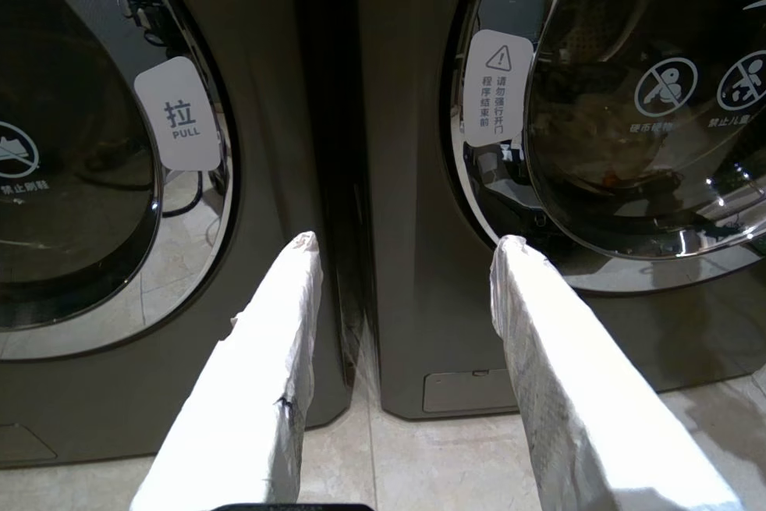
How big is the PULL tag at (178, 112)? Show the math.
True size ≈ 9.4 cm
Edges: (160, 63), (199, 170)
Size in the image = sqrt((199 - 160)^2 + (170 - 63)^2) = 114 px
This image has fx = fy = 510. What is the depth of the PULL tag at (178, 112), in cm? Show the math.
Distance = focal length * true size / size in the image = 510 * 9.4 / 114 = 42.1 cm
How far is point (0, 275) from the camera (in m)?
0.536
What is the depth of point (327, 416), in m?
0.828
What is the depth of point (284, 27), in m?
0.405
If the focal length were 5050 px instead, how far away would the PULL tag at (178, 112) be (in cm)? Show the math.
Distance = focal length * true size / size in the image = 5050 * 9.4 / 114 = 416.4 cm
